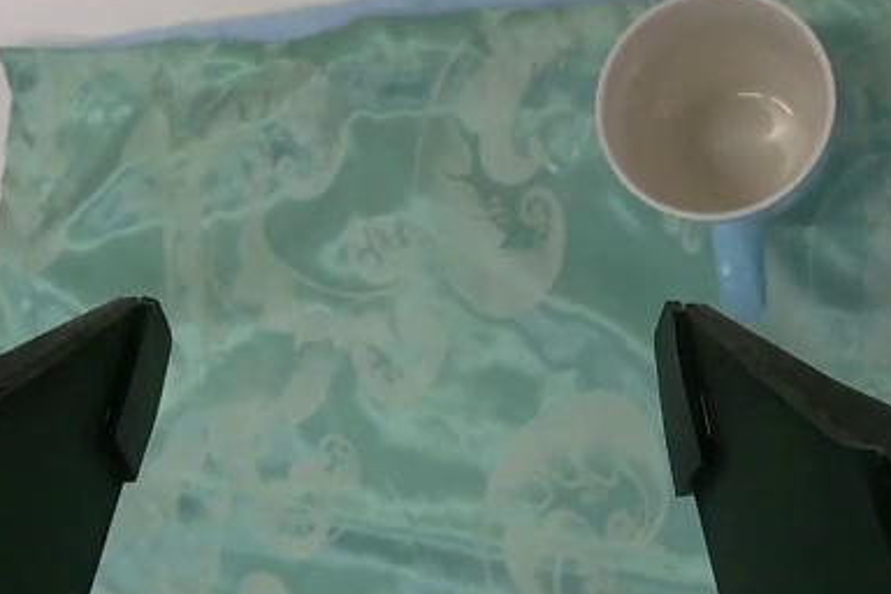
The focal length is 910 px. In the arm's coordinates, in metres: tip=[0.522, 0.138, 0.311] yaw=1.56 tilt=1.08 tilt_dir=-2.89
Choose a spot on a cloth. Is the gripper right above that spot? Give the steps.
Cloth: at (404, 541)
Spot straight below the gripper: (713, 332)
Gap right in the picture ≈ -0.155 m
Gap up in the picture ≈ -0.104 m
Picture right, in the arm's axes = (cos(yaw), sin(yaw)) = (cos(1.56), sin(1.56)) = (0.011, 1.000)
Picture up, in the arm's axes = (-sin(yaw), cos(yaw)) = (-1.000, 0.011)
Move = gap right × picture right + gap up × picture up = -0.155 × (0.011, 1.000) + (-0.104) × (-1.000, 0.011) = (0.102, -0.156) m
New position = tip + move = (0.522, 0.138) + (0.102, -0.156) = (0.624, -0.018) m
Length of the move = √(0.102² + (-0.156)²) = 0.186 m
Lined up (within 0.02 m)? 0.186 ≥ 0.02, so no
